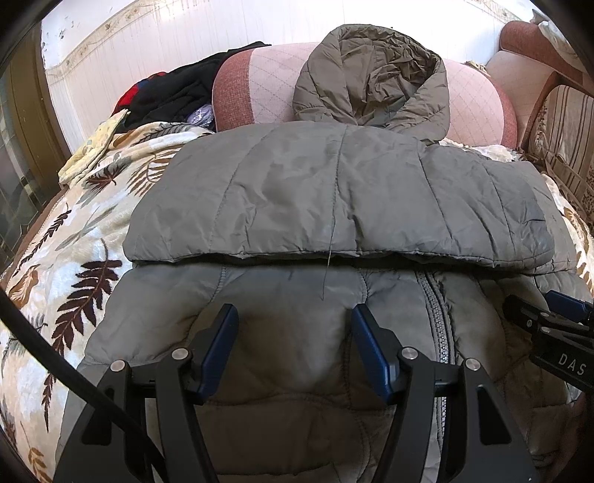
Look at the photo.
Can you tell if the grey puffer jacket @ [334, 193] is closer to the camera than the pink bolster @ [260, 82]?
yes
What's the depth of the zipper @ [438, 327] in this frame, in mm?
roughly 115 millimetres
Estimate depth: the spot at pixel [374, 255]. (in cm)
roughly 12.4 centimetres
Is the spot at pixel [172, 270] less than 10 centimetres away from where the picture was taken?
no
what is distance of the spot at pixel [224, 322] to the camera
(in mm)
roughly 98 millimetres
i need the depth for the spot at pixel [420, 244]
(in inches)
roughly 4.4 inches
